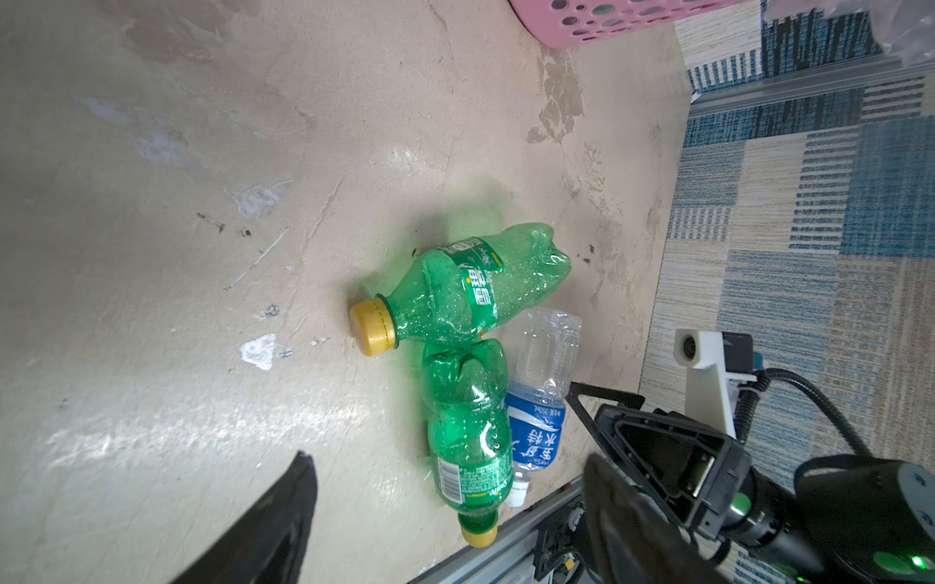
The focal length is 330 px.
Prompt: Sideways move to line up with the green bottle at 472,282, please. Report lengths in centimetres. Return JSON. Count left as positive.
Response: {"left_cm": -1.6}

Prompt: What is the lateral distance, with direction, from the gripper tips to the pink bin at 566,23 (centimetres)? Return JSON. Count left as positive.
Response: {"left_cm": -9.7}

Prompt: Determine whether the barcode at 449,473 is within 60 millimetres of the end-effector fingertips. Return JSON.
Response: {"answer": false}

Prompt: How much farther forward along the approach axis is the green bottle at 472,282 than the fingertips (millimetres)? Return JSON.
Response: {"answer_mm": 113}

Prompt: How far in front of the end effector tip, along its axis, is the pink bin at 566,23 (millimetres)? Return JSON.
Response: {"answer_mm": 253}

